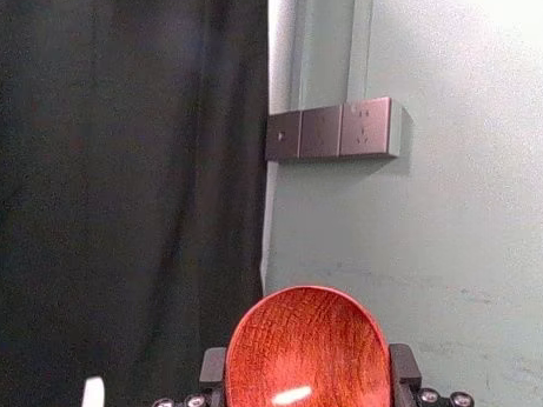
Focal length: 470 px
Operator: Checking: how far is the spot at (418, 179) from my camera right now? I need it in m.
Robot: I'd estimate 0.692 meters.
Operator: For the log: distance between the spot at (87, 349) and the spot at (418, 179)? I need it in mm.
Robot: That's roughly 603 millimeters.
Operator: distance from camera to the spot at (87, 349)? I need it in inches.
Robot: 30.6 inches from the camera.
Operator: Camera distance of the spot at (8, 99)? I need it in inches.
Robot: Looks like 26.9 inches.
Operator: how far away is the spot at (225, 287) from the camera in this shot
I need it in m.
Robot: Roughly 0.859 meters.
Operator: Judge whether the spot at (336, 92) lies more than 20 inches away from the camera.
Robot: Yep.
